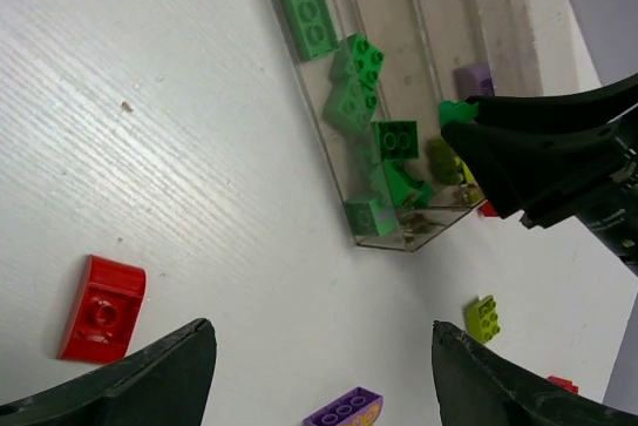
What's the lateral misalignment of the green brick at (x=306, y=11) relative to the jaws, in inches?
0.7 in to the left
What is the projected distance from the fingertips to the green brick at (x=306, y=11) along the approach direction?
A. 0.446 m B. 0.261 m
B.
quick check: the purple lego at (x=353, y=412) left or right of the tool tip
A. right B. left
A.
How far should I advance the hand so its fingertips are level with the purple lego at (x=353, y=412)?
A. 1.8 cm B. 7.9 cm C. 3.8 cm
B.
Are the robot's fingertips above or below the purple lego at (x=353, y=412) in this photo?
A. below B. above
B.
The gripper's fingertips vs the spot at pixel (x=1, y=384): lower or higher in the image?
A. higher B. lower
A.
